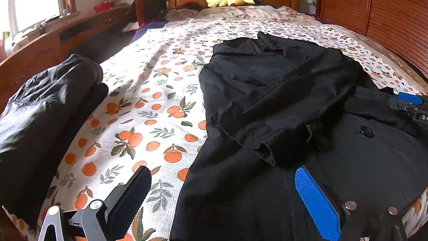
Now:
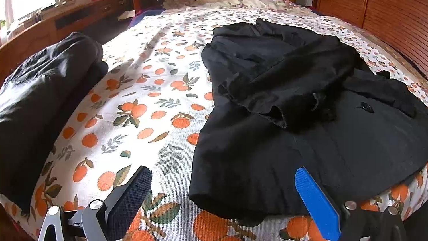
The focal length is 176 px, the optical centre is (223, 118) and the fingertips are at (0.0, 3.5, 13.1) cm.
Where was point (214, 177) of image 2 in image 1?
[195, 223]
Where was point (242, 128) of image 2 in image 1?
[230, 166]
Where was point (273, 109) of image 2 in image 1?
[261, 147]
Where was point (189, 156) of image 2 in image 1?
[177, 194]
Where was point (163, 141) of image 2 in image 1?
[154, 176]
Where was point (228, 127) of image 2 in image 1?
[217, 164]
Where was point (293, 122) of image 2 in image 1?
[283, 158]
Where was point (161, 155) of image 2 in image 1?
[152, 191]
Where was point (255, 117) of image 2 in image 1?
[246, 152]
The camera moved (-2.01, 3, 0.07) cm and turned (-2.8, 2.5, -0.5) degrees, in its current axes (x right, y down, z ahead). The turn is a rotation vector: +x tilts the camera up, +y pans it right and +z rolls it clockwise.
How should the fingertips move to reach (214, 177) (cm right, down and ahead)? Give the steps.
Match in image 1: (195, 223)
Lens distortion: too large to triangulate
Estimated depth ≈ 10.9 cm
Right of the camera ≈ -0.6 cm
Down from the camera ≈ 3.8 cm
Offset = (right, down, depth) - fingertips = (-0.6, 3.8, 10.9) - (0.0, 3.5, 13.1) = (-0.6, 0.3, -2.2) cm
Between the fingers? yes
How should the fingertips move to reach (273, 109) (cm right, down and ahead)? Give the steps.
Match in image 1: (261, 147)
Lens distortion: small
Corrected for the turn = (261, 147) rotated by (2.8, -2.5, 0.5) degrees = (253, 138)
Parallax in y = 138 - 109 = 29 px
Pixels from centre = 138 - 118 = 20 px
Depth = (focal length × move down - pixels from centre × move ahead) / parallax = (176 × 3 - 20 × 0.07) / 29 = (528 - 1.4) / 29 = 526.6 / 29 = 18.2 cm
Right of the camera = (x - centre x) × depth / focal length = (273 - 223) × 18.2 / 176 = 5.2 cm
Down from the camera = (y - centre y) × depth / focal length = (109 - 118) × 18.2 / 176 = -0.9 cm
Offset = (right, down, depth) - fingertips = (5.2, -0.9, 18.2) - (0.0, 3.5, 13.1) = (5.2, -4.4, 5.1) cm
Between the fingers? no
